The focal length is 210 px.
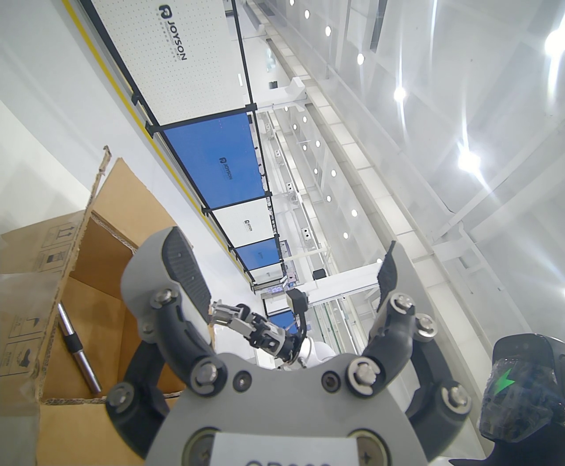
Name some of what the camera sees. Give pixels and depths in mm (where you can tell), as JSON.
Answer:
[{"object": "open cardboard box", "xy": [105, 185]}, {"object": "thin metal rod", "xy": [76, 349], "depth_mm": 342}]

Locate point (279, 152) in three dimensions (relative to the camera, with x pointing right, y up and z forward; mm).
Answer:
(-319, 3061, 7932)

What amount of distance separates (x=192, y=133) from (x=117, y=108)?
0.753 metres

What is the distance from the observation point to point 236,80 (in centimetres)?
202.8

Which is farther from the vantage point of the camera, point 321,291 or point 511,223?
point 321,291

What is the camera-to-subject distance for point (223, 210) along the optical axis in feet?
11.476

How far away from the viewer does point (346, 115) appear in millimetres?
6754

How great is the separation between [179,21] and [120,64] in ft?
2.088

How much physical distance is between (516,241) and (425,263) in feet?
6.237

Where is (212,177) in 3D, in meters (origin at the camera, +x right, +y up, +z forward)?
(-1.047, 0.782, 2.899)

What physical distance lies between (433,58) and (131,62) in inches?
194.18

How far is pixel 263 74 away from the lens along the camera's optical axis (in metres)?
7.903

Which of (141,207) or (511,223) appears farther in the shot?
(511,223)

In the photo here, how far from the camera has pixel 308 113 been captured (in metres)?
7.863

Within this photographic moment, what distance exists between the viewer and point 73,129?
3.905 ft

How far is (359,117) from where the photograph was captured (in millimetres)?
6197

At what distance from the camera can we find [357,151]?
6556mm

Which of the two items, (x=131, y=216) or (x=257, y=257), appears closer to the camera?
(x=131, y=216)
